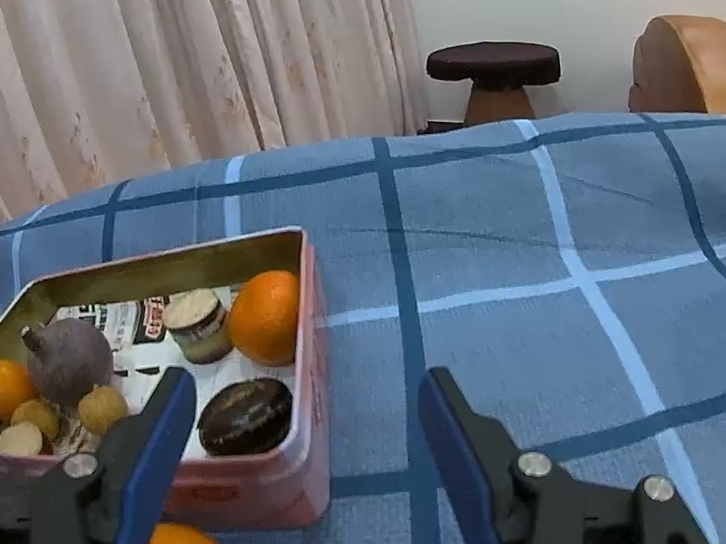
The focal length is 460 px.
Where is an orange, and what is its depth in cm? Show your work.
Position in the image: (264, 314)
Opposite edges: (260, 363), (266, 271)
Apparent span = √((266 − 260)² + (363 − 271)²) = 92 px
Actual span ≈ 4.5 cm
Distance from the camera = focal length × actual span ÷ apparent span = 460 × 4.5 ÷ 92 = 22.5 cm
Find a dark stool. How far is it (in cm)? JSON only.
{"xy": [498, 70], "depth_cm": 162.8}
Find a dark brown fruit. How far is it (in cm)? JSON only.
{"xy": [247, 418], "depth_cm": 16.5}
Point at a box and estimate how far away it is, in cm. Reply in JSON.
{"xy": [280, 488], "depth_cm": 13.5}
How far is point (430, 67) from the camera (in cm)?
179.1
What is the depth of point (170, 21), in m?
1.16
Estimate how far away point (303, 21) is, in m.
1.56
